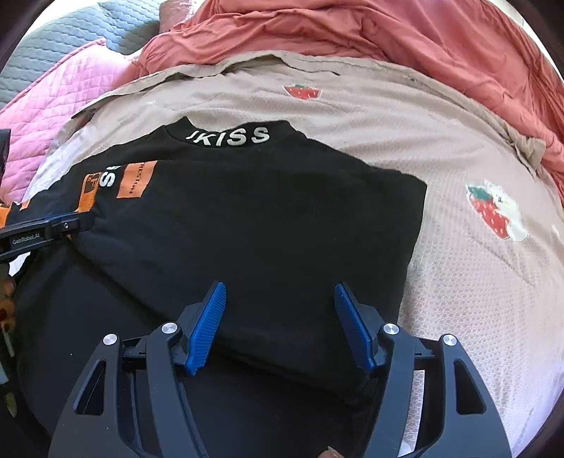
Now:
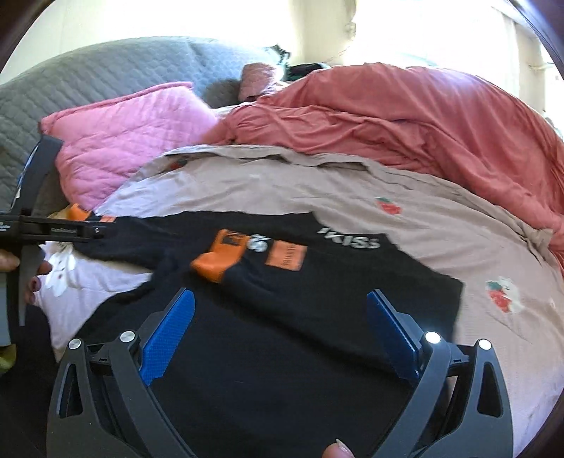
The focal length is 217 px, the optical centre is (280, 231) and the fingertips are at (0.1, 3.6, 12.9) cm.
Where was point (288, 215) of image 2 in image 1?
[157, 129]
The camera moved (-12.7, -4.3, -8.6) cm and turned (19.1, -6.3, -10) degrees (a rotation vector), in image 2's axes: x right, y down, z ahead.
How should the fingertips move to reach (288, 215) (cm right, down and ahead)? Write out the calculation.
Same point in image 1: (157, 129)
Lens distortion: too large to triangulate
Depth ~ 36.5 cm
Right of the camera = (x - centre x) * depth / focal length = (288 - 280) * 36.5 / 217 = 1.3 cm
Down from the camera = (y - centre y) * depth / focal length = (215 - 231) * 36.5 / 217 = -2.7 cm
Offset = (right, down, depth) - fingertips = (1.3, -2.7, 36.5) - (0.1, 3.6, 12.9) = (1.2, -6.3, 23.6) cm
Is that point where the fingertips would close? no
